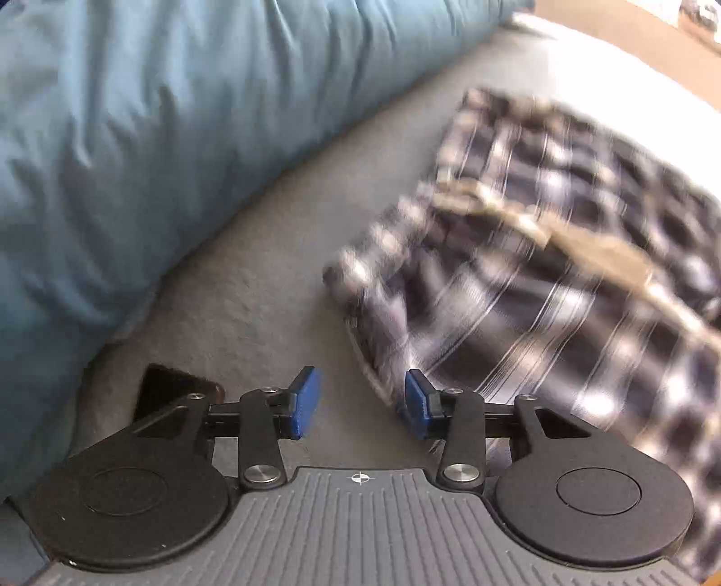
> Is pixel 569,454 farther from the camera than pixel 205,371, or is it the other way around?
Pixel 205,371
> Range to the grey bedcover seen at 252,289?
0.228 m
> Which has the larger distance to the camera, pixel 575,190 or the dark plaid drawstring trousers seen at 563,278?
Pixel 575,190
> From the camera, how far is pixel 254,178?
0.234 m
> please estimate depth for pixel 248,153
0.211 m
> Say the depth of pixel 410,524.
0.048 m
